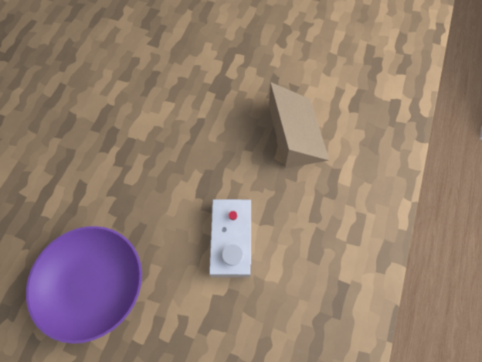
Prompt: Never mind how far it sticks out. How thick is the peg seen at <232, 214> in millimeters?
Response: 12

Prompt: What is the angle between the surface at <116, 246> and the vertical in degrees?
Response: 50

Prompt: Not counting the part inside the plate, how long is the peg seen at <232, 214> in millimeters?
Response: 7

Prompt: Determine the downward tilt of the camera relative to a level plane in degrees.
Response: 67

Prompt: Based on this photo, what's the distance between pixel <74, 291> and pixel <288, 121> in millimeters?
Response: 372

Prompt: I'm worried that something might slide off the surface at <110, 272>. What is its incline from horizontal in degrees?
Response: 0

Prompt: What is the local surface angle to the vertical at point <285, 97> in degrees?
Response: 49

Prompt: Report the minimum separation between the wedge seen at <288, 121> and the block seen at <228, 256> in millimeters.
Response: 79

